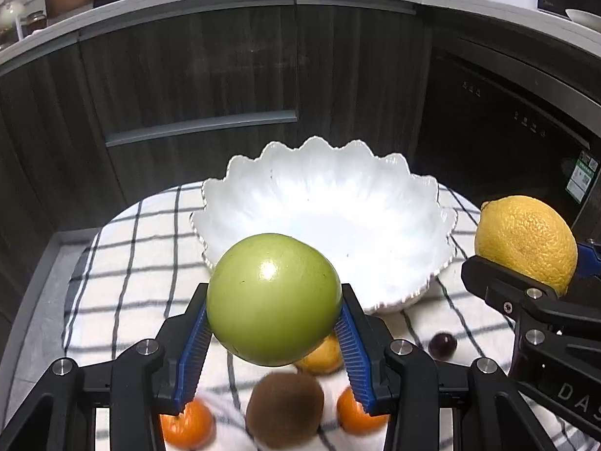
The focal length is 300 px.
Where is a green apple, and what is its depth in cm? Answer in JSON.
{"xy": [272, 293], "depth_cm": 8.8}
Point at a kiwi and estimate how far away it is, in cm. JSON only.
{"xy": [283, 415], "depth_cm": 17.7}
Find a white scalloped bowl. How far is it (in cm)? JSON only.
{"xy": [375, 218], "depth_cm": 38.5}
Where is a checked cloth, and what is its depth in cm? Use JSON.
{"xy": [139, 271], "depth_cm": 33.9}
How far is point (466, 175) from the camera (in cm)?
68.4
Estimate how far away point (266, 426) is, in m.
0.17
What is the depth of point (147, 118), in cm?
79.2
